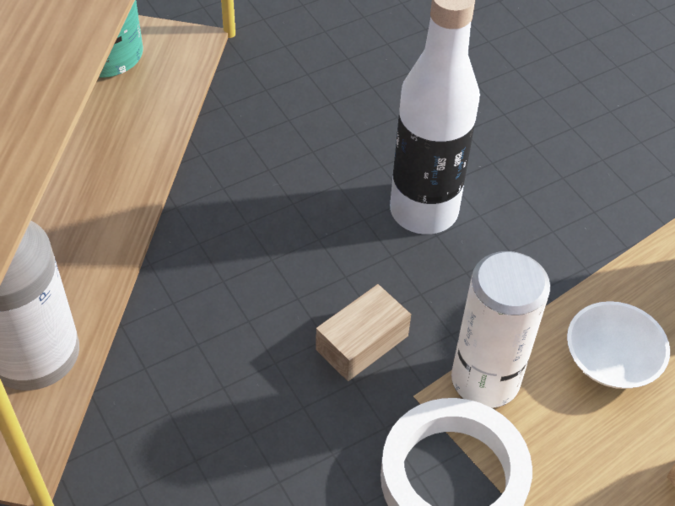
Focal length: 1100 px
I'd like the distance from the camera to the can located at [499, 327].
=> 74.2 cm.
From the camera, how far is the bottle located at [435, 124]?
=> 82.8 cm.
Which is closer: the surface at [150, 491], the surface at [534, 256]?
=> The surface at [150, 491].
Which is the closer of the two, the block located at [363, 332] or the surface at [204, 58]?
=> The block located at [363, 332].
